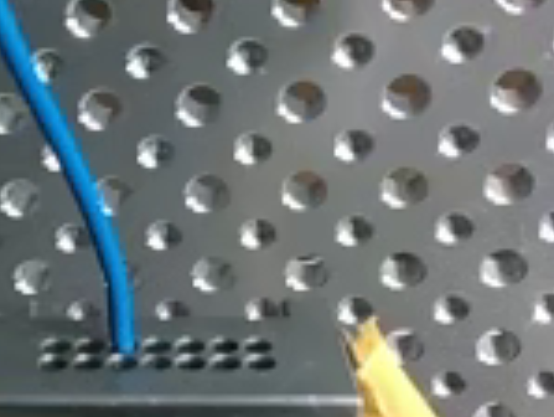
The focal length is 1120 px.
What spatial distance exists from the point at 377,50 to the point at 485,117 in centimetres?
2.5

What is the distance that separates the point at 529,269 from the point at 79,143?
0.319ft

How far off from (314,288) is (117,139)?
0.05 metres

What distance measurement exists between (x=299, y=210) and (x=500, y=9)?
0.06 metres

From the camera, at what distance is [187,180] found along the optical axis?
0.23 metres

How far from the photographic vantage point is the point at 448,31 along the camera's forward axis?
21.6 centimetres

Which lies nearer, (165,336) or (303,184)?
(165,336)

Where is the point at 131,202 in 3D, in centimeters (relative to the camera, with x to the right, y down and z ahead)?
(-3.1, -0.1, 23.6)

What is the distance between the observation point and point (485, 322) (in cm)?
24.9

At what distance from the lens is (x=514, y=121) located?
0.23 metres

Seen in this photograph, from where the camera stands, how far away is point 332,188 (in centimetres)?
23.3

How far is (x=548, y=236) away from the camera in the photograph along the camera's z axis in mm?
238

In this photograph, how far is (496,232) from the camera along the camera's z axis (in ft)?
0.78

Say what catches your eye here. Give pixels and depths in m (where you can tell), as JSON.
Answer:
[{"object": "grey connector", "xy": [158, 385], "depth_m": 0.115}, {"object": "blue cable", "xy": [31, 83]}]

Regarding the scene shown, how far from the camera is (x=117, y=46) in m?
0.22

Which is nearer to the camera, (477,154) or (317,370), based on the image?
(317,370)

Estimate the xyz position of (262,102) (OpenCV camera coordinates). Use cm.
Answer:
(-0.3, -2.1, 22.4)

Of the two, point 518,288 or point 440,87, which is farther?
point 518,288
